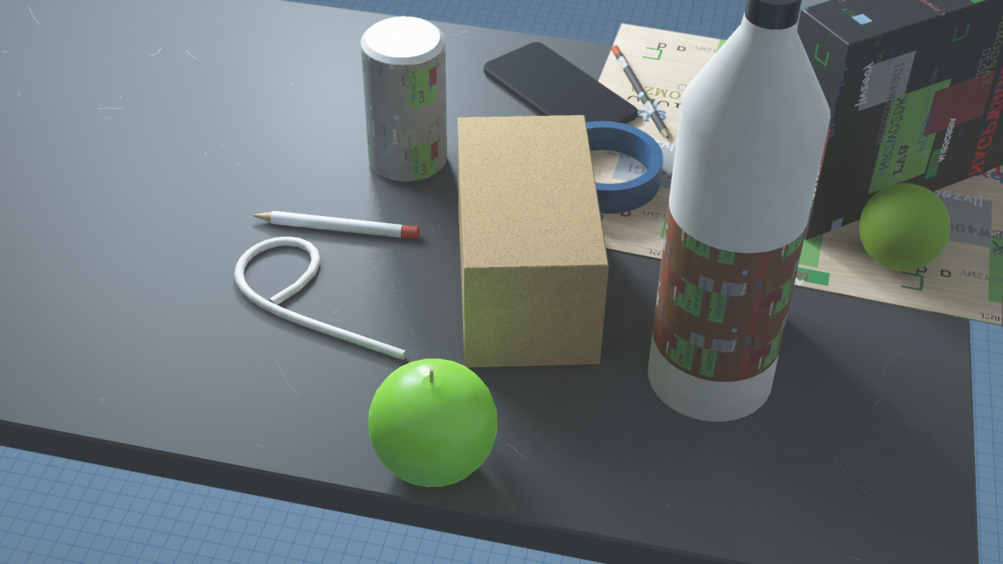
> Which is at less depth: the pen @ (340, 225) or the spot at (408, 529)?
The pen @ (340, 225)
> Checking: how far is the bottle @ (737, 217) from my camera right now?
32 in
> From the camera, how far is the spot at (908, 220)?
39 in
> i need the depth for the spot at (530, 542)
35 in
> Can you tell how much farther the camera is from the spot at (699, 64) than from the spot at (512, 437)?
13 in
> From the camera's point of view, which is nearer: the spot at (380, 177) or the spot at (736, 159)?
The spot at (736, 159)
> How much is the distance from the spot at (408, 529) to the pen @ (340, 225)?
41 in
